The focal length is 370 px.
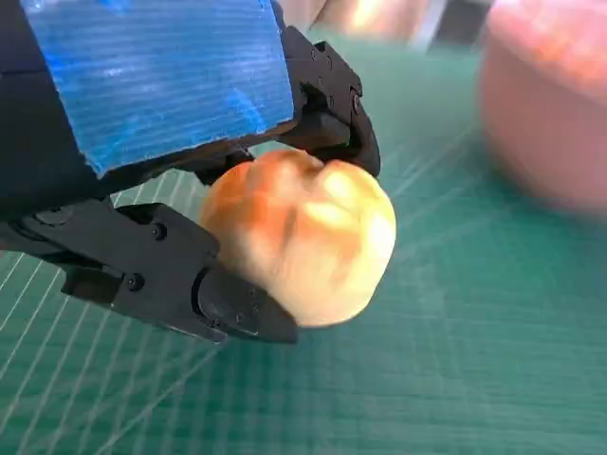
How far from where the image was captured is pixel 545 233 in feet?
0.794

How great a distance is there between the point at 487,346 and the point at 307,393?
0.303 ft

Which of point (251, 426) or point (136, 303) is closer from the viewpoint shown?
point (136, 303)

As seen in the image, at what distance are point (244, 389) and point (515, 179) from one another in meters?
0.209

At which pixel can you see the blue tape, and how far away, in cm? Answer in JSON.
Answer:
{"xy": [162, 77], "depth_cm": 5.8}

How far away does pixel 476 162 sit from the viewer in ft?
0.936

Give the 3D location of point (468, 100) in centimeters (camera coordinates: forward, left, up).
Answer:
(35.3, -15.8, 12.3)

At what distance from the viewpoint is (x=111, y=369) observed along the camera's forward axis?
0.484ft

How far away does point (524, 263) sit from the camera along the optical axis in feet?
0.725

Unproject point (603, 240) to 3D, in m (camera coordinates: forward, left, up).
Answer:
(0.247, -0.202, -0.007)

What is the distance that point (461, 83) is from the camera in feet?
1.237

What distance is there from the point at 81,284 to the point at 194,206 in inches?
5.72

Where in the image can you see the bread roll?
(302, 235)

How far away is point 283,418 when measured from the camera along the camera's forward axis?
14.5 centimetres

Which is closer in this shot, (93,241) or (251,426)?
(93,241)

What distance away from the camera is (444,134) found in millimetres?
306

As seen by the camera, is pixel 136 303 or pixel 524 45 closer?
pixel 136 303

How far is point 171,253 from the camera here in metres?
0.082

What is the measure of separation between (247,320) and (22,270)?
13.5 cm
